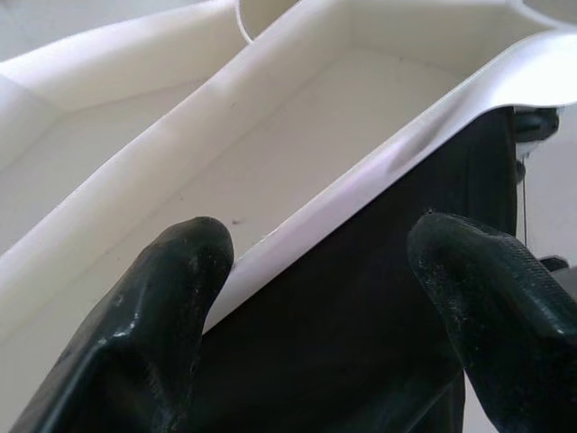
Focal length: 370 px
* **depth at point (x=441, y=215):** 0.093 m.
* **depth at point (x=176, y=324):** 0.065 m.
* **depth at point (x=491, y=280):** 0.067 m.
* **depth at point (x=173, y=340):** 0.064 m.
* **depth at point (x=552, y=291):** 0.061 m.
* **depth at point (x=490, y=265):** 0.068 m.
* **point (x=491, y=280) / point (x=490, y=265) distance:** 0.003 m.
